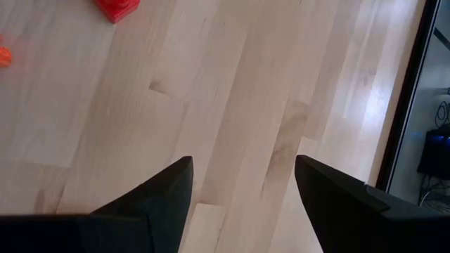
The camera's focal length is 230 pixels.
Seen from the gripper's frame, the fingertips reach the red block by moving 4.3 inches to the left, 3.2 inches up and 5.3 inches forward.
